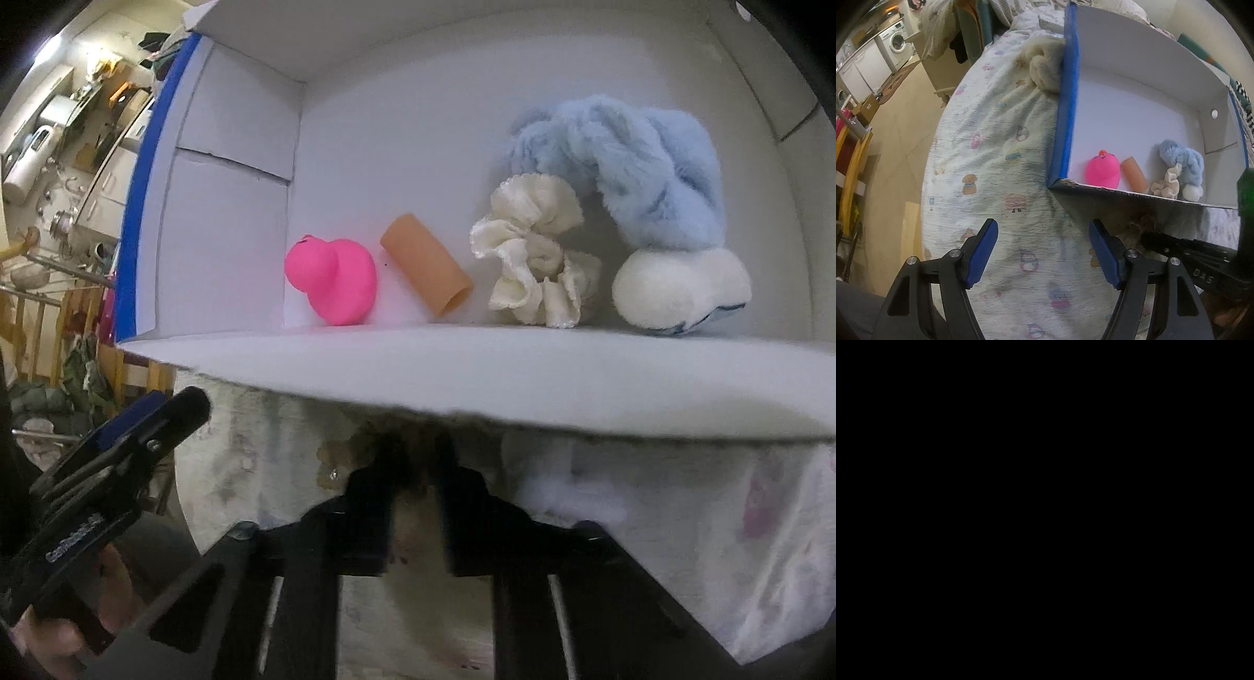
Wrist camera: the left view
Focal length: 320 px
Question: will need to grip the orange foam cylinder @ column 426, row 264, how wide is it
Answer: 1.0 in

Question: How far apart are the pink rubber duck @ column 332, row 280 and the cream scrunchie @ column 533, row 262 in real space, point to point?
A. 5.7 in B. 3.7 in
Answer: B

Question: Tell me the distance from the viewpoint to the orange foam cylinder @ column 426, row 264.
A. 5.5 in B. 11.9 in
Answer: A

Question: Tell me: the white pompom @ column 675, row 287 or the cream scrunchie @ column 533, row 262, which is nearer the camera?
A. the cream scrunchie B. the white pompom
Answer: B

